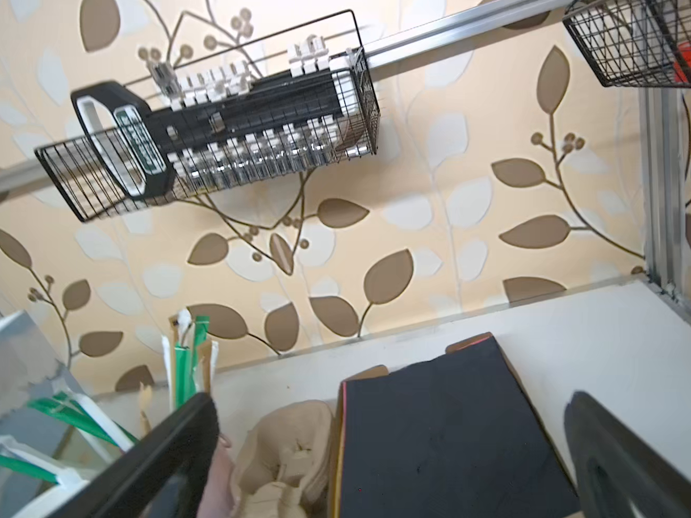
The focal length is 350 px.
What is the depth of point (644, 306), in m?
0.495
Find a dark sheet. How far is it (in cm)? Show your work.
Position in the image: (450, 459)
Endpoints: (342, 486), (539, 425)
Span in pixels = sqrt((539 - 342)^2 + (486 - 425)^2) = 206 px
True span ≈ 19.8 cm
Distance from the camera = focal length * true span / span in pixels = 350 * 19.8 / 206 = 33.6 cm
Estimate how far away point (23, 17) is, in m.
0.492
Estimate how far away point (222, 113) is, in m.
0.378
